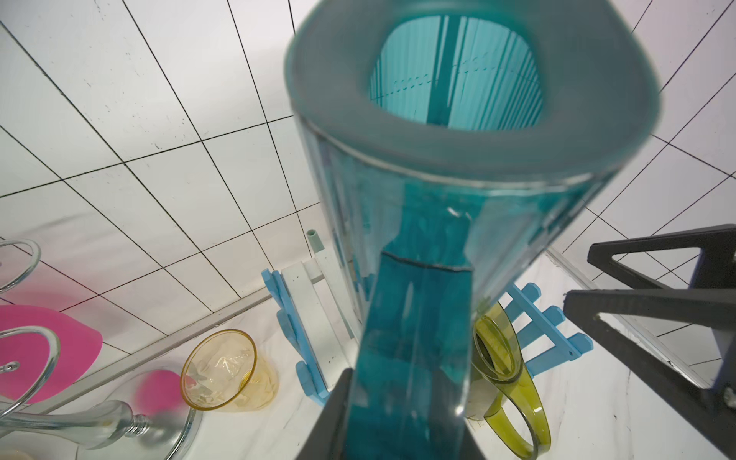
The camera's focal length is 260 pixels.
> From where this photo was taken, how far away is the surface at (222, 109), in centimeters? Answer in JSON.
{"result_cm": 29.9}
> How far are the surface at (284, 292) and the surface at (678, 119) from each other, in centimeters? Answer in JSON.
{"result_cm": 54.7}
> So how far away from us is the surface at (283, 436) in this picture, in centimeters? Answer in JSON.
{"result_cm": 37.6}
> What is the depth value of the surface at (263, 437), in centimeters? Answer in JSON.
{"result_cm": 37.5}
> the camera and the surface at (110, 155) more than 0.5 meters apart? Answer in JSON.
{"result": false}
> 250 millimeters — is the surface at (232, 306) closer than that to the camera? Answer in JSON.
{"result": false}
